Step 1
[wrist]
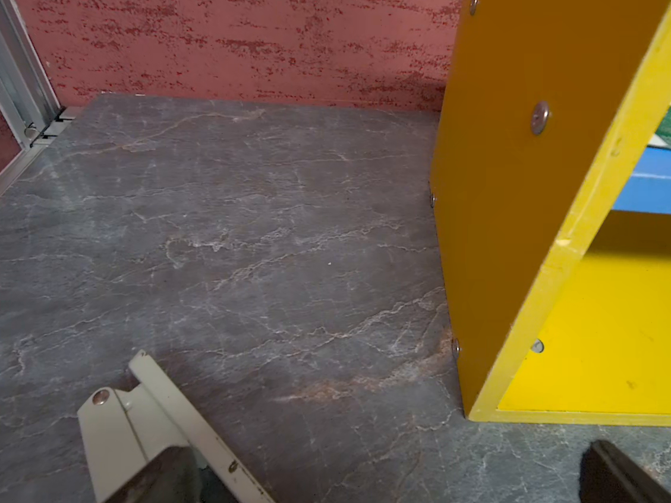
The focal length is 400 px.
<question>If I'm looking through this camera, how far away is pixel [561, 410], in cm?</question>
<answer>I'd estimate 19.2 cm.</answer>
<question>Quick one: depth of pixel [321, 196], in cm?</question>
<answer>Its depth is about 32.1 cm.</answer>
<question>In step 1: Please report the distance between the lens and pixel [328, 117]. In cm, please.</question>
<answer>Its depth is about 40.6 cm.</answer>
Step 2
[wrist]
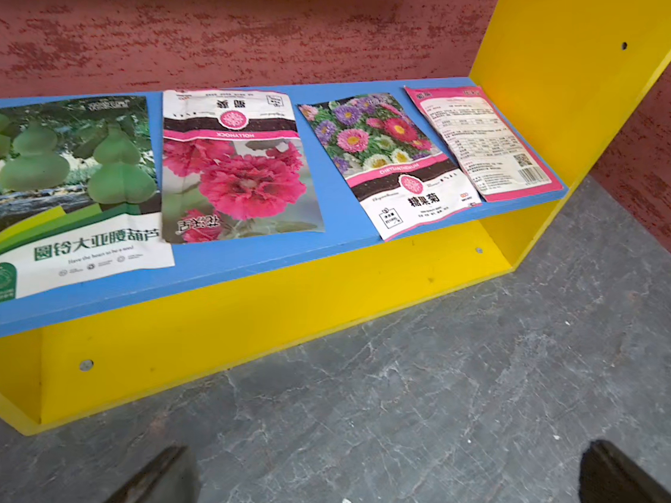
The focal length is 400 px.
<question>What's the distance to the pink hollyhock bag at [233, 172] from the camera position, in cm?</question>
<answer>Around 33.1 cm.</answer>
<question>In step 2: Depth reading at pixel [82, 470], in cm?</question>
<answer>Around 33.4 cm.</answer>
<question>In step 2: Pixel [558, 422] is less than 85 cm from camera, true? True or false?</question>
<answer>True</answer>
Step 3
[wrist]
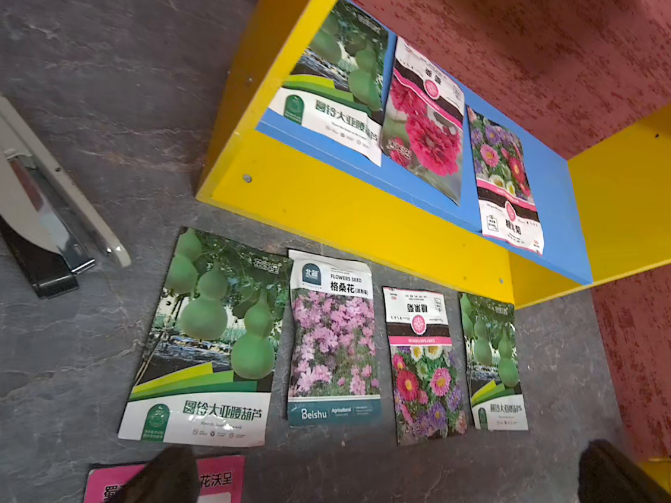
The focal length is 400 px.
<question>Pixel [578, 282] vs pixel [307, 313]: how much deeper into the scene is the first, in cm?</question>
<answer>About 8.8 cm further away.</answer>
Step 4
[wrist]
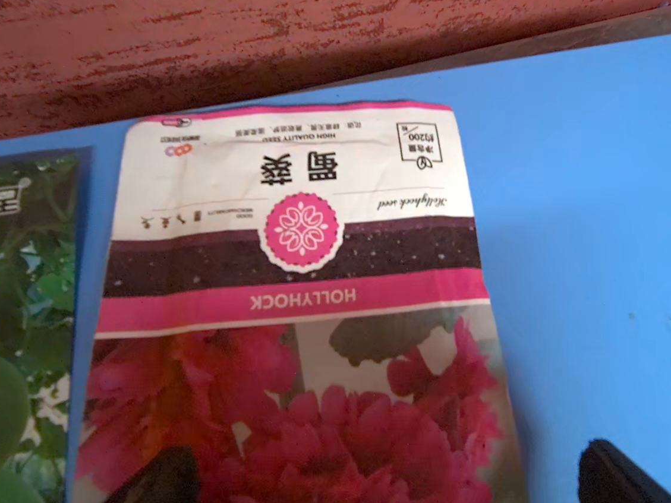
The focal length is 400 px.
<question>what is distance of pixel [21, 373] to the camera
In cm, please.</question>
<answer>11.7 cm or so.</answer>
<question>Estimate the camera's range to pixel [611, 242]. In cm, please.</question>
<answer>It's about 12.0 cm away.</answer>
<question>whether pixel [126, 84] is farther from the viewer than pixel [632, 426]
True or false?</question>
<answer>True</answer>
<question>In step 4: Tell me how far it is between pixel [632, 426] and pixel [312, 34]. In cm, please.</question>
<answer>approx 30.5 cm</answer>
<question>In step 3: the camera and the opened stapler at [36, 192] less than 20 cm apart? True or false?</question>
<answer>False</answer>
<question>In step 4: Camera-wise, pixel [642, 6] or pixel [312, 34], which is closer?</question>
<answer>Pixel [312, 34] sits closer.</answer>
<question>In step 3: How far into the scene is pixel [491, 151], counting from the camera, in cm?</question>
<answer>48.3 cm or so.</answer>
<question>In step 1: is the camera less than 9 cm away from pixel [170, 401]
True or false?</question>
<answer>False</answer>
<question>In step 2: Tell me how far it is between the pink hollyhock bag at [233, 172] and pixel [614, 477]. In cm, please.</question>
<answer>Approximately 30.7 cm.</answer>
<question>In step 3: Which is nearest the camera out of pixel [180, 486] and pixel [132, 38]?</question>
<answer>Pixel [180, 486] is nearer.</answer>
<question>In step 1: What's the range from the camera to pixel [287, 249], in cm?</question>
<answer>About 28.2 cm.</answer>
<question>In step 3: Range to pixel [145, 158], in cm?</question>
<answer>Somewhere near 41.1 cm.</answer>
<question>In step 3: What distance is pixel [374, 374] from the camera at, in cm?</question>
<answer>Looks like 45.9 cm.</answer>
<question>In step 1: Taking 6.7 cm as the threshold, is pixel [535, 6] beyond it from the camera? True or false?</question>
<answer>True</answer>
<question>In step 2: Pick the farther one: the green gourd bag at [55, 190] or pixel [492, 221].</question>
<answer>Probably pixel [492, 221].</answer>
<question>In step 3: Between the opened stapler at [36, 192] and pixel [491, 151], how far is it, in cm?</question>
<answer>Around 45.3 cm.</answer>
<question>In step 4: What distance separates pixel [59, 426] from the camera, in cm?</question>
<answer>11.4 cm from the camera.</answer>
